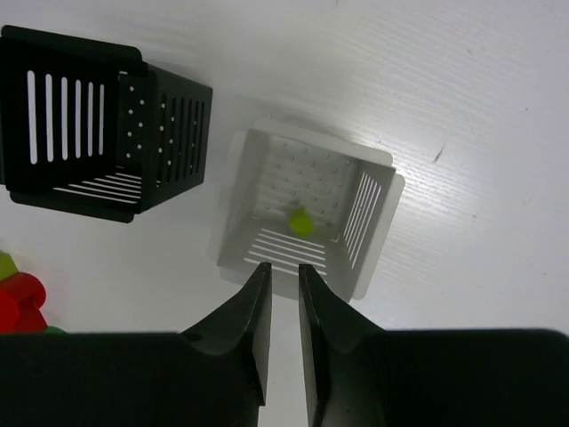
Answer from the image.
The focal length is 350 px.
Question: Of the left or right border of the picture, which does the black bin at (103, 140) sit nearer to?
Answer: Left.

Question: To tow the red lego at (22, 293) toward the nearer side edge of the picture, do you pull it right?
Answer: No.

